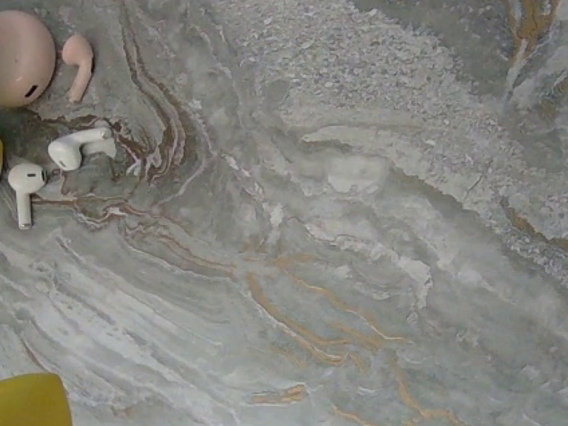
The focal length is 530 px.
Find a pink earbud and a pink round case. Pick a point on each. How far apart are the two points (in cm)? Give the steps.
Pink earbud: at (79, 51), depth ~ 25.4 cm
Pink round case: at (10, 56), depth ~ 25.6 cm
Gap across the image ~ 3.6 cm
Depth gap = 25.6 - 25.4 = 0.2 cm
Distance = sqrt(gap across the image**2 + depth gap**2) = sqrt(3.6**2 + 0.2**2) = 3.6 cm
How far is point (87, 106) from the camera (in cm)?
26.0
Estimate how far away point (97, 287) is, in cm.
24.7
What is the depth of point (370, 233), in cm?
19.9
